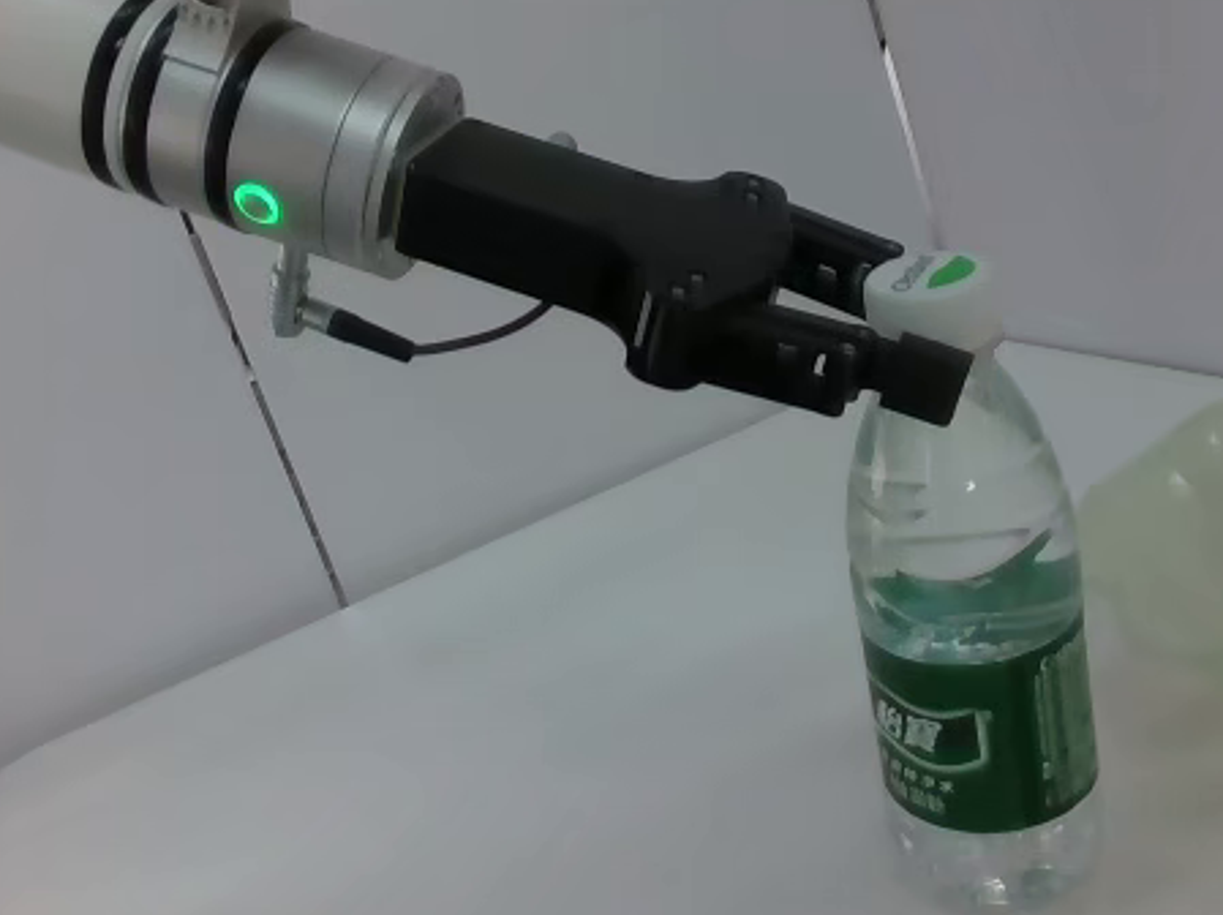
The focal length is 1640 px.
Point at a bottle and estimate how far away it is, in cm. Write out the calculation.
Position in the image: (957, 513)
Opposite edges: (925, 254), (1007, 908)
Size in the image = sqrt((1007 - 925)^2 + (908 - 254)^2) = 659 px
Real size ≈ 19.0 cm
Distance from the camera = focal length * real size / size in the image = 1640 * 19.0 / 659 = 47.3 cm
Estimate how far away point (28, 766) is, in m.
0.821
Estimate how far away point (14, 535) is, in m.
0.843
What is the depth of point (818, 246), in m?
0.437
